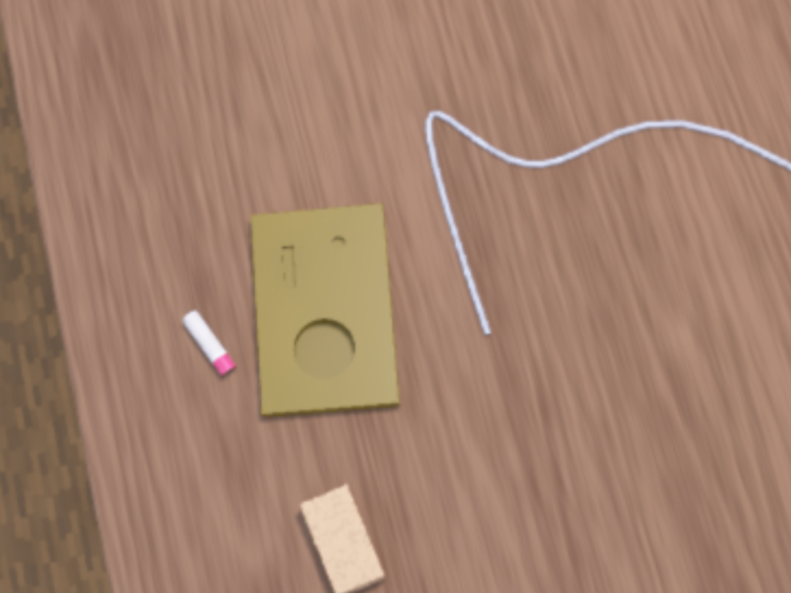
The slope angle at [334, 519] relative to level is 0°.
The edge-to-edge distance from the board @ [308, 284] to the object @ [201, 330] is 0.014 m.
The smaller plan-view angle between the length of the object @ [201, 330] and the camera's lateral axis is 54°.
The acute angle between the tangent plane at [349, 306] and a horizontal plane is 0°.
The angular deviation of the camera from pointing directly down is 16°.
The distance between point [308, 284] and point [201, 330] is 0.071 m.
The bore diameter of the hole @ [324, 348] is 0.038 m.
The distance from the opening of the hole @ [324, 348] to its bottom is 0.008 m.
